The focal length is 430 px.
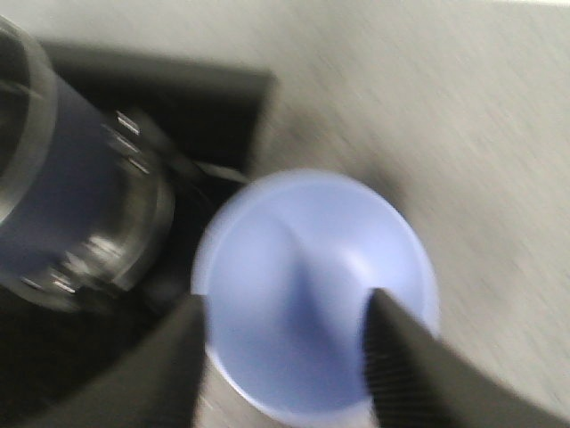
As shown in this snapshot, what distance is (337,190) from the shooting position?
11.63 inches

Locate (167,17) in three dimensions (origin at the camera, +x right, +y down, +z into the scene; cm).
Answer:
(-12.8, -19.9, 46.8)

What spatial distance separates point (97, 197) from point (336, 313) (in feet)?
0.635

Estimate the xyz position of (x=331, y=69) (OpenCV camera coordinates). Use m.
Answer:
(0.040, -0.126, 0.407)

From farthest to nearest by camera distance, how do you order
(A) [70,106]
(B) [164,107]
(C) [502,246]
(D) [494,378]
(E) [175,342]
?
1. (B) [164,107]
2. (C) [502,246]
3. (A) [70,106]
4. (E) [175,342]
5. (D) [494,378]

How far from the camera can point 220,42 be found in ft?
1.454

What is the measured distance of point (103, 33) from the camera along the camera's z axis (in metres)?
0.476

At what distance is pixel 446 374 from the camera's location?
8.2 centimetres

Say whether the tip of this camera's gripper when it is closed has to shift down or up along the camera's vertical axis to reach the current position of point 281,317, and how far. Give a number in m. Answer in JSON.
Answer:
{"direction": "down", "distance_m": 0.053}

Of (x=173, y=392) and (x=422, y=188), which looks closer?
(x=173, y=392)

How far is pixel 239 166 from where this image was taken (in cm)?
39.0

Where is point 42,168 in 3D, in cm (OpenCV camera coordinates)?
(-14.5, -2.2, 25.9)

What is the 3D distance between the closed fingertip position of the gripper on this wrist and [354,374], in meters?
0.194

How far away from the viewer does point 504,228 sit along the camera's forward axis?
1.087 feet

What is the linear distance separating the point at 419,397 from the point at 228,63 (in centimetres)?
38.8

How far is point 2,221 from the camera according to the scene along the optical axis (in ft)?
0.822

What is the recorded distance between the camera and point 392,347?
0.363 feet

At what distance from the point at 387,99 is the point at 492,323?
200mm

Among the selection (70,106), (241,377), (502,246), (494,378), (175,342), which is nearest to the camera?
(494,378)

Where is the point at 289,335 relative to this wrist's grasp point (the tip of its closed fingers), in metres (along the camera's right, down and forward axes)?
(0.000, 0.064, 0.203)

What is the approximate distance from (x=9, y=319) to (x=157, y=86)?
0.250 metres

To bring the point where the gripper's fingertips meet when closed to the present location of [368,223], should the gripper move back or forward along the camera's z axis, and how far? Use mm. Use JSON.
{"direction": "forward", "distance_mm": 188}

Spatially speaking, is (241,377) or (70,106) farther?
(70,106)

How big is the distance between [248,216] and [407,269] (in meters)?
0.113

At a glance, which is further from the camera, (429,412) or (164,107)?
(164,107)

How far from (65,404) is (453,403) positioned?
0.065 m

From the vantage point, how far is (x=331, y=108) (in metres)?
0.394
